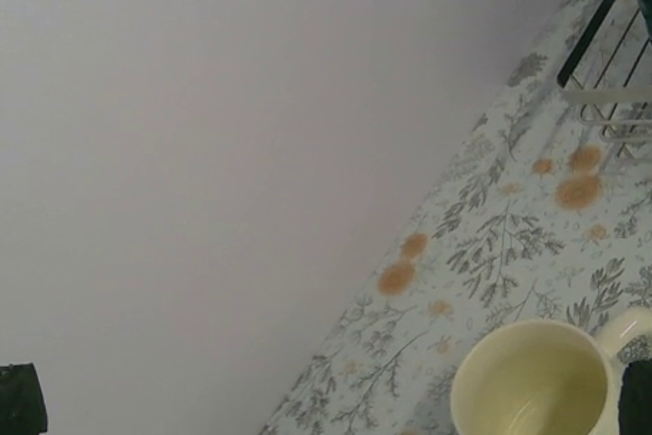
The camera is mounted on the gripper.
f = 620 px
Compared with the left side of the image, does the right side show more or less of the cream mug at (537, 382)?
More
If you covered the half of the photo that does show the cream mug at (537, 382), which half would stay visible, right or left?
Left
